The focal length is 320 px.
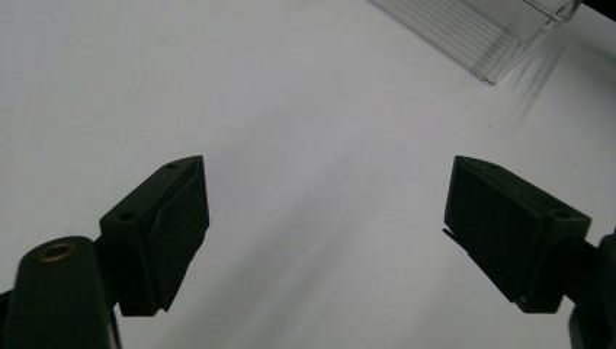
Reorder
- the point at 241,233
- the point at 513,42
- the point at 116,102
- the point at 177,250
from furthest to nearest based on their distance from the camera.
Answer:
the point at 513,42, the point at 116,102, the point at 241,233, the point at 177,250

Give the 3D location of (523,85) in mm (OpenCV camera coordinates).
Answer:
(209, -87, 303)

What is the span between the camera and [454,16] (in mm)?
326

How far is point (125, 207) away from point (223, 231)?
0.121m

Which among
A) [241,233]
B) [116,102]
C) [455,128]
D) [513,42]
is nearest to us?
[241,233]

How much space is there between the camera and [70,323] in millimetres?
48

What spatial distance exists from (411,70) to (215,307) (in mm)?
245

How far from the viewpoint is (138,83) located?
22.1 centimetres

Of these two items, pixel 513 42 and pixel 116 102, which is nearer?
pixel 116 102

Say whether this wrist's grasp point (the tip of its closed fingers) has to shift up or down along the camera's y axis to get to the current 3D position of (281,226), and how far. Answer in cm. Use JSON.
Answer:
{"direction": "down", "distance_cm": 2.4}

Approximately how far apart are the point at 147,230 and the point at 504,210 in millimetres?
84

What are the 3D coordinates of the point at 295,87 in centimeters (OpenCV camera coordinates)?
(-1.0, -6.8, 24.7)

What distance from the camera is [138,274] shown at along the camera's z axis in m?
0.068

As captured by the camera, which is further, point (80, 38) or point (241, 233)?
point (80, 38)

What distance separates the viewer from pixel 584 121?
0.976 feet

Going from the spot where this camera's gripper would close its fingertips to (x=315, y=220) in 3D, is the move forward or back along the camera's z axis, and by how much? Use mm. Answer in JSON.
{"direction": "forward", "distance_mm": 89}

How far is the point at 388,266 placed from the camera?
198mm

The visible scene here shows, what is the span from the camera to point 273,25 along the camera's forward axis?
10.72 inches

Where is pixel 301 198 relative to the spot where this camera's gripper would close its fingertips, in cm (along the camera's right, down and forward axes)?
(-1.4, 0.8, 9.4)

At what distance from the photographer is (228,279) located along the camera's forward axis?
177mm

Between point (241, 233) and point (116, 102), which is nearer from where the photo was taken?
point (241, 233)

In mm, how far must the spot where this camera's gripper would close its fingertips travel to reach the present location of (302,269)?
90

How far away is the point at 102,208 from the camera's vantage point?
181mm

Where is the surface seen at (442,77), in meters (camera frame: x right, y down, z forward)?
(0.122, -0.088, 0.285)

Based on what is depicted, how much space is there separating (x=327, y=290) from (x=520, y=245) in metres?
0.129

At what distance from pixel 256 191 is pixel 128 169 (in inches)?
3.12

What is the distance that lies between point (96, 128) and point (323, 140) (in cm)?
15.0
